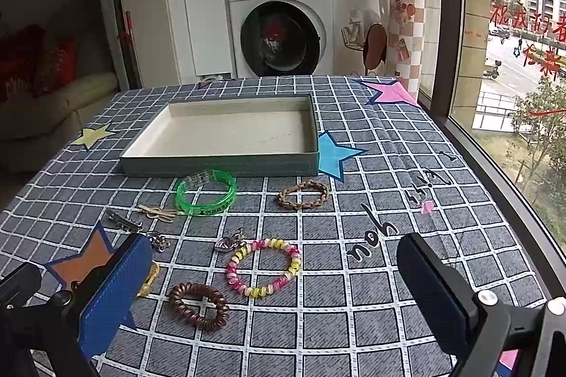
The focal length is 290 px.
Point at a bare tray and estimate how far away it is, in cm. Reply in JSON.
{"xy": [219, 161], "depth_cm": 37.6}
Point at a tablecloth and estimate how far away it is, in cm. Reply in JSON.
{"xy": [328, 373], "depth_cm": 17.1}
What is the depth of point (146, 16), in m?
1.234
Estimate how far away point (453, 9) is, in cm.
100.3
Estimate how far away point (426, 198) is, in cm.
32.1
